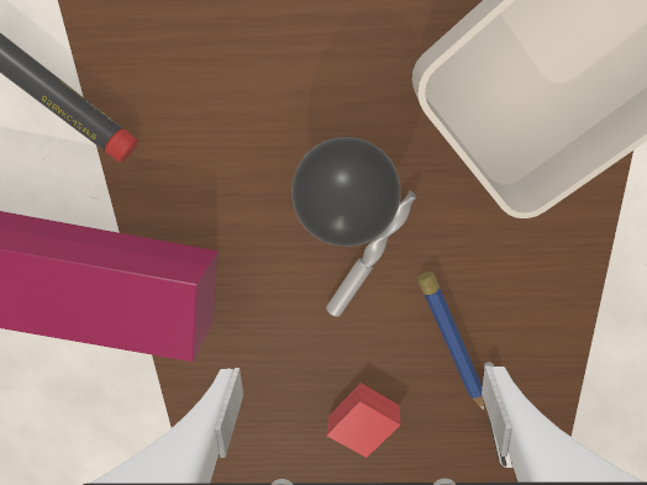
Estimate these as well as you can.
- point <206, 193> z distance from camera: 31 centimetres
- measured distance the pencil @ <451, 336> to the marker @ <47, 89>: 27 centimetres
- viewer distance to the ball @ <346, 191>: 24 centimetres
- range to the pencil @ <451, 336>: 32 centimetres
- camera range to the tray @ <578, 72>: 26 centimetres
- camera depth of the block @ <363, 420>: 35 centimetres
